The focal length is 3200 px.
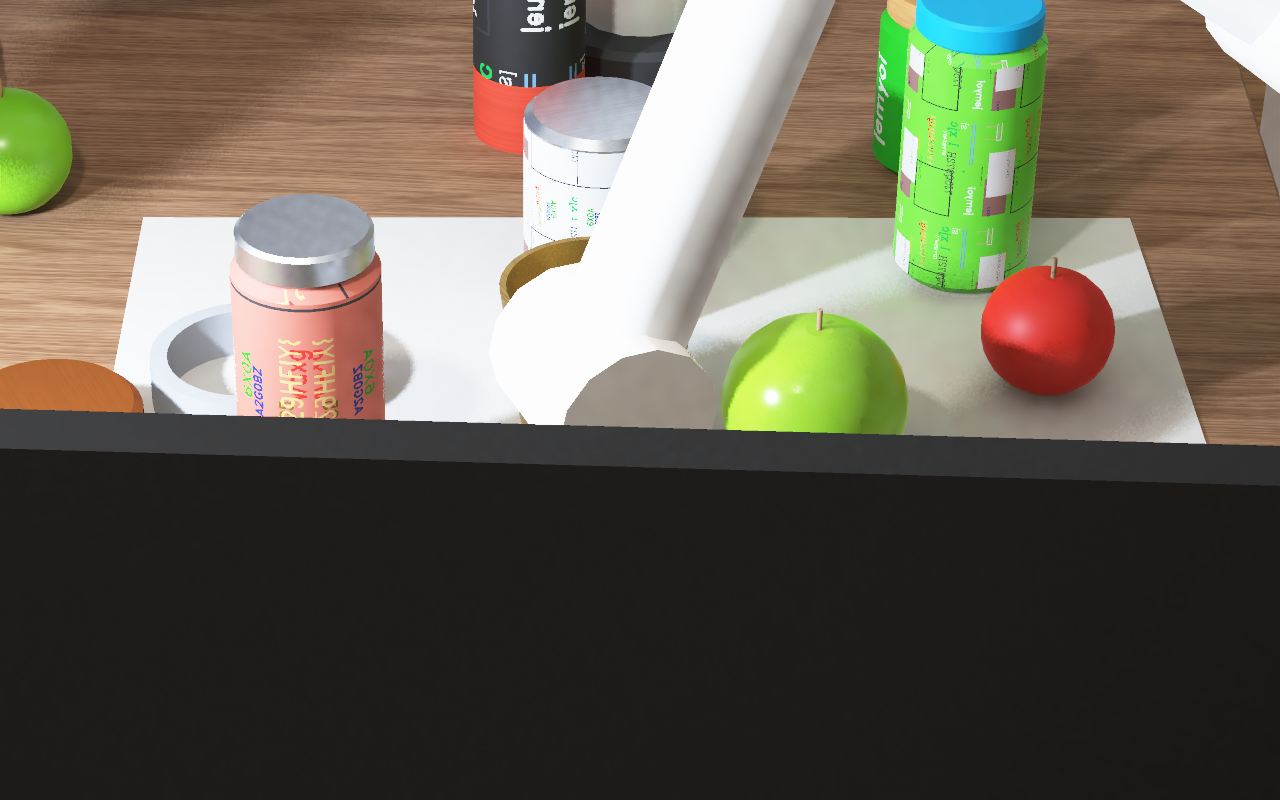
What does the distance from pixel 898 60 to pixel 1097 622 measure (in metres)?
0.799

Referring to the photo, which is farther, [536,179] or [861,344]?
[536,179]

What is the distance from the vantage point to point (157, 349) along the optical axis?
1.491 meters

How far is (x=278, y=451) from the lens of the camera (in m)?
0.876

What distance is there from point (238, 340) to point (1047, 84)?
62.3 cm

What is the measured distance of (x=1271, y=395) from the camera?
5.002 feet

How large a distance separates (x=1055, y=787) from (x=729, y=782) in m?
0.095

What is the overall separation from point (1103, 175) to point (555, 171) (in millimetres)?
352

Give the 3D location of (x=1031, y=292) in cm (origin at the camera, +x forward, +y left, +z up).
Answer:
(149.0, -18.2, 5.0)

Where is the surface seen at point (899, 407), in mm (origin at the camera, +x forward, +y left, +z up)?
(1416, -115, -3)

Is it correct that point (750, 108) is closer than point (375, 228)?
Yes

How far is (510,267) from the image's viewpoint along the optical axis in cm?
141.7

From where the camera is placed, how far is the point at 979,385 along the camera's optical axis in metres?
1.525

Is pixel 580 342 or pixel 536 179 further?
pixel 536 179

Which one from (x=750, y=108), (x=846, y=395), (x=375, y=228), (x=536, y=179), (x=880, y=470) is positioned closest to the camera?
(x=880, y=470)

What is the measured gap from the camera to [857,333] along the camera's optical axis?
1.418 m

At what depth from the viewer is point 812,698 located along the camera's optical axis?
3.002 feet

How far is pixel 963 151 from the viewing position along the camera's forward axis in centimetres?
154.9

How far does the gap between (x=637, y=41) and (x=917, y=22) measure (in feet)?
0.822

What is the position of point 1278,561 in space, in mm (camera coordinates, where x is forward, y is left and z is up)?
(886, -177, -45)

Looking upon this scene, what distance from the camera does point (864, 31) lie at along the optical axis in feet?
6.068

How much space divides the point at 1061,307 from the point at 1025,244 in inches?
4.70

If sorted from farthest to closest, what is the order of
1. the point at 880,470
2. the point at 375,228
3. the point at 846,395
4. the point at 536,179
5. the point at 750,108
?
1. the point at 375,228
2. the point at 536,179
3. the point at 846,395
4. the point at 750,108
5. the point at 880,470
